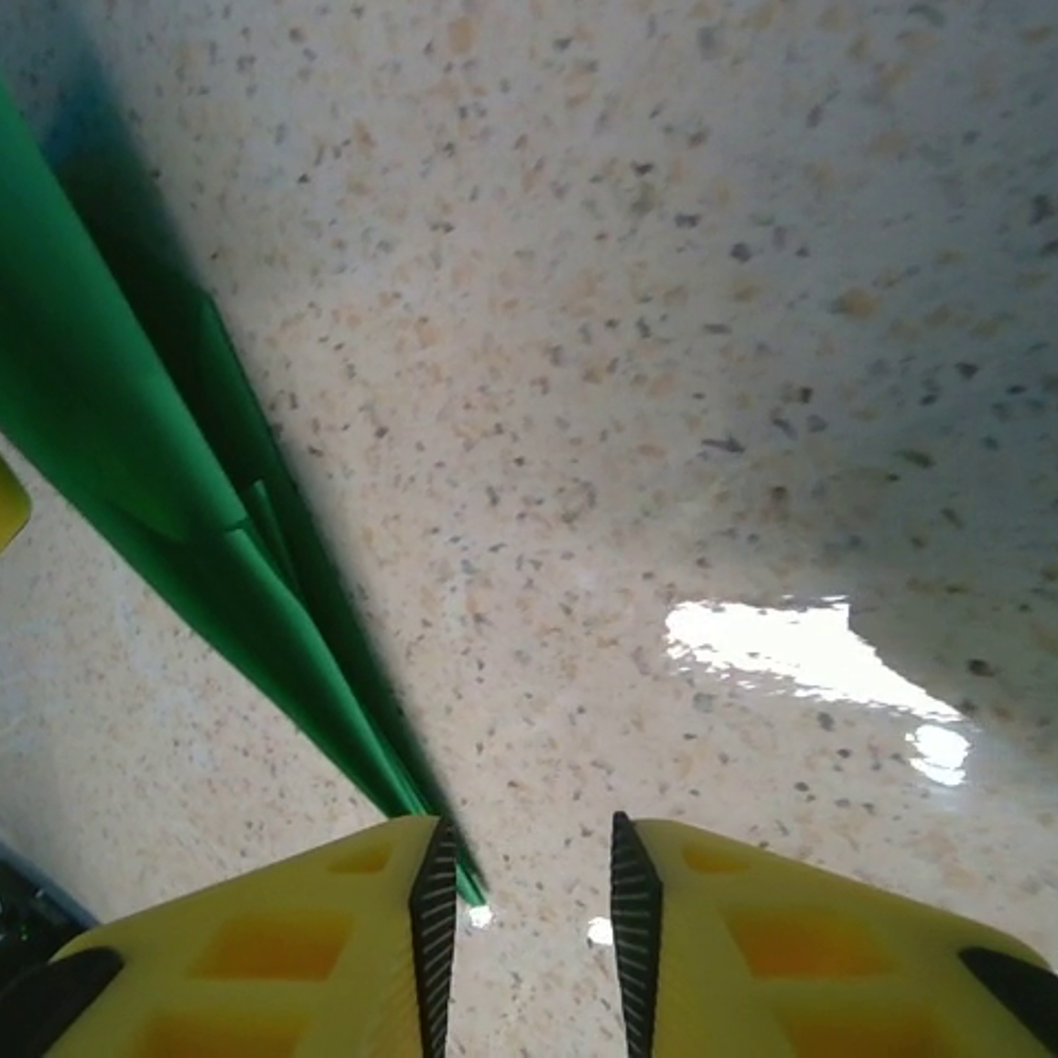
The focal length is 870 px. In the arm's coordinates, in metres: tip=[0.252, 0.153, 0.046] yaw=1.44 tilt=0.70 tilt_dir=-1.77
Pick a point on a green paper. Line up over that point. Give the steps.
Green paper: pixel (93, 353)
Where the gripper would land: (716, 695)
Offset right in the image ≈ -0.124 m
Offset up in the image ≈ 0.036 m
Image right, in the arm's axes = (cos(yaw), sin(yaw)) = (cos(1.44), sin(1.44)) = (0.130, 0.991)
Image up, in the arm's axes = (-sin(yaw), cos(yaw)) = (-0.991, 0.130)
Move = offset right × image right + offset up × image up = -0.124 × (0.130, 0.991) + 0.036 × (-0.991, 0.130) = (-0.052, -0.118) m
Goal = tip + move = (0.252, 0.153) + (-0.052, -0.118) = (0.200, 0.035) m
Distance to move = √((-0.052)² + (-0.118)²) = 0.129 m
Lined up already (within 0.02 m)? 0.129 ≥ 0.02, so no
